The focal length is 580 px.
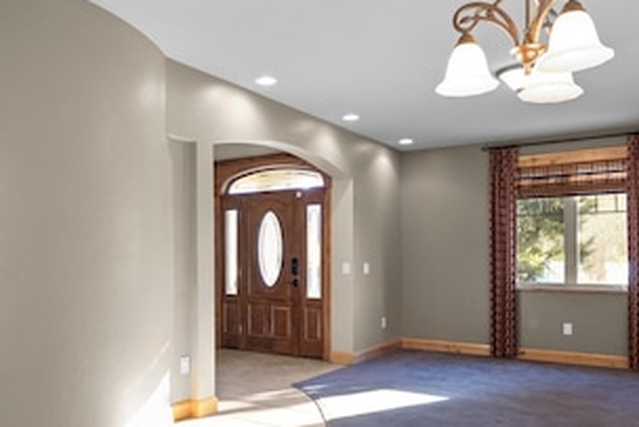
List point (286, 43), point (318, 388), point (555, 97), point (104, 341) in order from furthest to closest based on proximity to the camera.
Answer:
point (318, 388) → point (286, 43) → point (104, 341) → point (555, 97)

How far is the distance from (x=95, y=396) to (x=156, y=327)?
745mm

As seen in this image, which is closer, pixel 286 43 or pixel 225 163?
pixel 286 43

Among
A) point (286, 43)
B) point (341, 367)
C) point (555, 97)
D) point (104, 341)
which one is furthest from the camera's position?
point (341, 367)

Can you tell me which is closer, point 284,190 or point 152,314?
point 152,314

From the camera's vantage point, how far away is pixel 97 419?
3.34m

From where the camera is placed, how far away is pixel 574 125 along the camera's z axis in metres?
6.87

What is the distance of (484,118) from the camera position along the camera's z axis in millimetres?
6532

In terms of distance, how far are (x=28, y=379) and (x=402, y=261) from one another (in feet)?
19.4

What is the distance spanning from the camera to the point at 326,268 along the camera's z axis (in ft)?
23.3

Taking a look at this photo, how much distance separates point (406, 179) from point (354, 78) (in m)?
3.42

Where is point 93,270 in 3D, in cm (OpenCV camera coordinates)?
(-139, 35, 338)

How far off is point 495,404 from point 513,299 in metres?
2.66

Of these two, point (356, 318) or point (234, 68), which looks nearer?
point (234, 68)

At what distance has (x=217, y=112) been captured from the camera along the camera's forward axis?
4926 millimetres

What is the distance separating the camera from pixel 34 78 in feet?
10.3

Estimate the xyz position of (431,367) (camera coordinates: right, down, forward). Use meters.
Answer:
(1.27, 1.81, 6.72)

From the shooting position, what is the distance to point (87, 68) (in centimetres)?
345

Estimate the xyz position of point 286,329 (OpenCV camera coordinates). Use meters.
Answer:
(-0.45, 1.53, 7.41)

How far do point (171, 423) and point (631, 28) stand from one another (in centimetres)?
420

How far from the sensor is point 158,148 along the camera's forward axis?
4109 mm

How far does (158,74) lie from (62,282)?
1718mm

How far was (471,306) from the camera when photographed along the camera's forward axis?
25.3 ft
